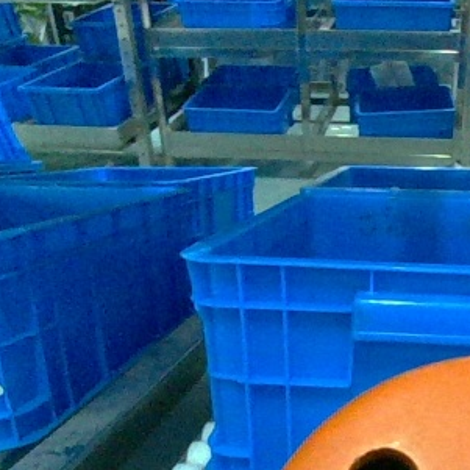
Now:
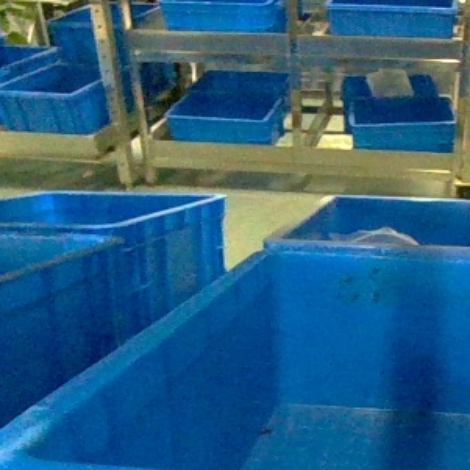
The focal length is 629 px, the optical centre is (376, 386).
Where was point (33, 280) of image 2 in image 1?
[136, 210]
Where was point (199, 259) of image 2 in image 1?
[236, 220]
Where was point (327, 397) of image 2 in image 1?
hidden
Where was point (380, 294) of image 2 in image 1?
[392, 227]
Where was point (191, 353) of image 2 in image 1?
[266, 245]
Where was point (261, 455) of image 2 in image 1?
hidden
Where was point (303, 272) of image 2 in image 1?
[332, 211]
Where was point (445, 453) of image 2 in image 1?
hidden
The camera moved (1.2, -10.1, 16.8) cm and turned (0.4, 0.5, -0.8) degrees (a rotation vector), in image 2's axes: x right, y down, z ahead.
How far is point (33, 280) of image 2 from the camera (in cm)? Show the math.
In image 1: (136, 210)
Lens distortion: small
With the camera's turn undone = (136, 210) rotated by (-0.4, -0.5, 0.8) degrees = (133, 211)
Shift in x = 133 - 33 = 100 px
Pixels from centre = 133 - 376 = -243 px
Depth = (focal length * move right - pixels from centre * move ahead) / shift = (629 * 1.2 - (-243) * 16.8) / 100 = (754.8 - (-4082.4)) / 100 = 4837.2 / 100 = 48.4 cm
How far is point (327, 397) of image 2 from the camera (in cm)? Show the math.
In image 1: hidden, so can't triangulate
Depth ≈ 62.5 cm
